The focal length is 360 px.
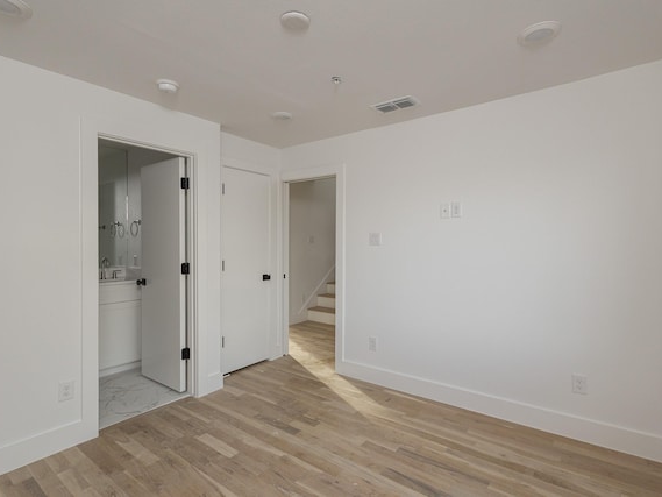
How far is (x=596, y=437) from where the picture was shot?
2.33 metres

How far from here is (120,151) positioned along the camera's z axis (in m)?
4.41

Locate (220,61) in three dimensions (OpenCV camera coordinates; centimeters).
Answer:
(-65, -110, 215)

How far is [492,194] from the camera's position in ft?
9.00

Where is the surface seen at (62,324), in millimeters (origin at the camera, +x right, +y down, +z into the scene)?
(-1726, 486, 2377)

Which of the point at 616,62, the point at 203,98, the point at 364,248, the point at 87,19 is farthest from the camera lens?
the point at 364,248

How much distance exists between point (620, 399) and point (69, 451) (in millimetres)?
3514

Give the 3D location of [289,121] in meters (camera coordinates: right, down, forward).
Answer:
(-0.36, -1.11, 3.18)

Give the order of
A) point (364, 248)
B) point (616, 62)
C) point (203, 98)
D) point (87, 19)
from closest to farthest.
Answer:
point (87, 19), point (616, 62), point (203, 98), point (364, 248)

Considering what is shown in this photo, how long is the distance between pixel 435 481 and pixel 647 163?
225 cm

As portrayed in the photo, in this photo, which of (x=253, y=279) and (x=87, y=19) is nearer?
(x=87, y=19)

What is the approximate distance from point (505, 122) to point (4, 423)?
12.4ft

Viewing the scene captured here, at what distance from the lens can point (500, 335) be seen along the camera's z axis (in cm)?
273

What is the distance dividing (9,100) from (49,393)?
5.87 feet

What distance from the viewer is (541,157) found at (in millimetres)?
2531

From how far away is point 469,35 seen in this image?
185 centimetres

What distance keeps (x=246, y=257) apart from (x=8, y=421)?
7.05 ft

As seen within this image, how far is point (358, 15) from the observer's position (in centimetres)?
170

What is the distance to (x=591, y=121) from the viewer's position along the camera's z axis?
92.2 inches

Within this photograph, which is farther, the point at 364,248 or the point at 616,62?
the point at 364,248

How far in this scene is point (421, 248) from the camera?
3.13 m

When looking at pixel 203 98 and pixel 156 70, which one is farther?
pixel 203 98

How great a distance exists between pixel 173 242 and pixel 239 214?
0.76 meters
